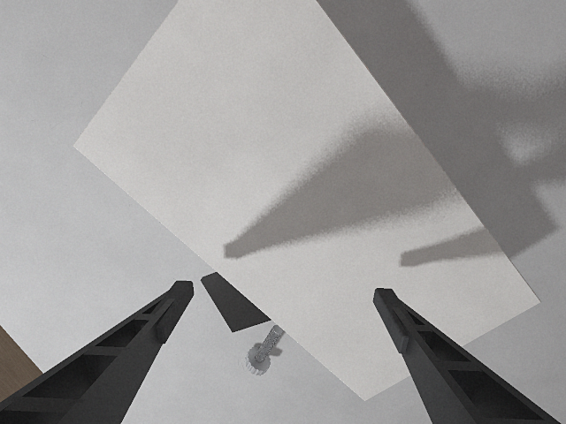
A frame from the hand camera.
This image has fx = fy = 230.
Checking: how far is the point at (256, 300) from my camera right now in cm? Leave out the unit. Answer: 13.4
Checking: how far is the box @ (300, 183) from my camera right now in cm? Leave out the unit. Answer: 11.2
Checking: how far is the bolt @ (259, 358) from my camera right now in cm? Leave out the unit. Answer: 21.4
Checking: how far is the point at (405, 374) from my camera right now in cm? Leave out the unit. Answer: 14.8
